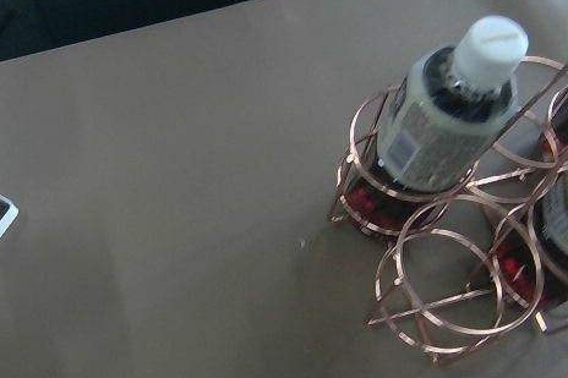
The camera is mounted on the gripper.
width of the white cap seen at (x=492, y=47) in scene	3.1 centimetres
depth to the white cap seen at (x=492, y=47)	27.8 centimetres
